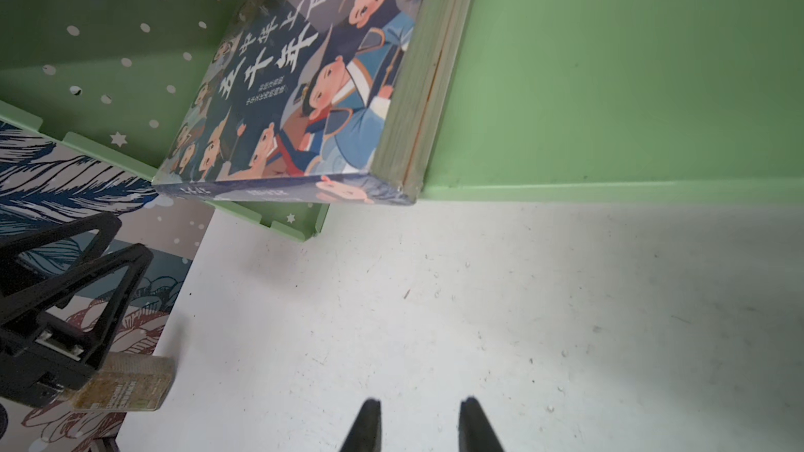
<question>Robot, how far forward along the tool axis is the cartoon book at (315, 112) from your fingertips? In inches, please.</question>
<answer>In the gripper's forward direction, the gap from the tips to the cartoon book at (315, 112) measures 3 in.</answer>
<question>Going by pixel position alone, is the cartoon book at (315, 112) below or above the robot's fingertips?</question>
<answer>The cartoon book at (315, 112) appears above the robot's fingertips in the image.</answer>
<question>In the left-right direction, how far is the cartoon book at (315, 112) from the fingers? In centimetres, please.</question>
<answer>To line the gripper up with the cartoon book at (315, 112), it needs to move 4 cm to the left.</answer>
